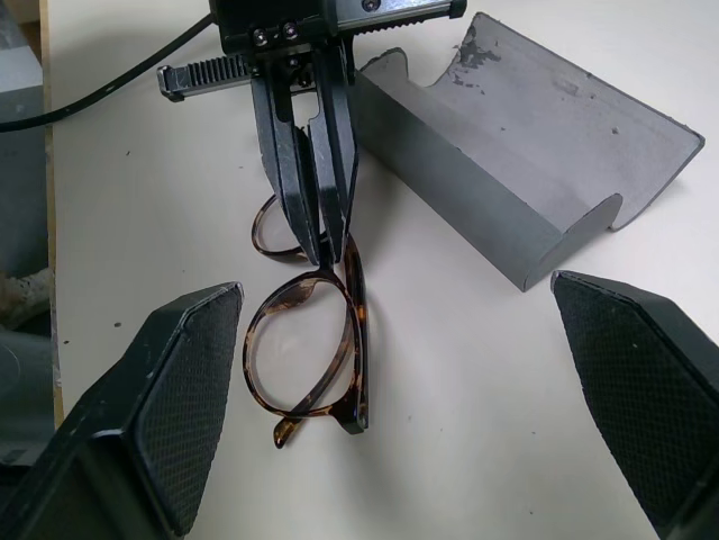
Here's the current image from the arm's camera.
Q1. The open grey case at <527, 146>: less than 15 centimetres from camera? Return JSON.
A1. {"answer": false}

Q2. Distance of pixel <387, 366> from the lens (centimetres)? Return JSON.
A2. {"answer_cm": 16.8}

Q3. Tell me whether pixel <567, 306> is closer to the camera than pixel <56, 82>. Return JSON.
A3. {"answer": true}

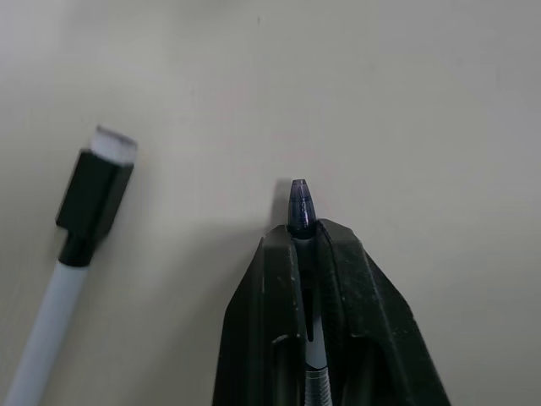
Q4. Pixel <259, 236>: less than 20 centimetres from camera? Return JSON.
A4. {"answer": true}

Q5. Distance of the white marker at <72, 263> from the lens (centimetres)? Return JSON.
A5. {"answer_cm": 9.6}

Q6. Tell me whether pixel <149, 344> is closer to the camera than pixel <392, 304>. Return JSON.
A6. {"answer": false}

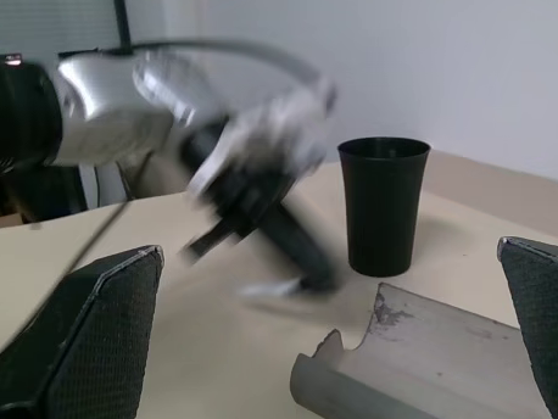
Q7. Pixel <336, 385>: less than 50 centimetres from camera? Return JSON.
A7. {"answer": true}

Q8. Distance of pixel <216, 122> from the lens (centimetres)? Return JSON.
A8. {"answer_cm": 31.6}

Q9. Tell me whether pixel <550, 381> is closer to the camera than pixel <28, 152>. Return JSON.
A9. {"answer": true}

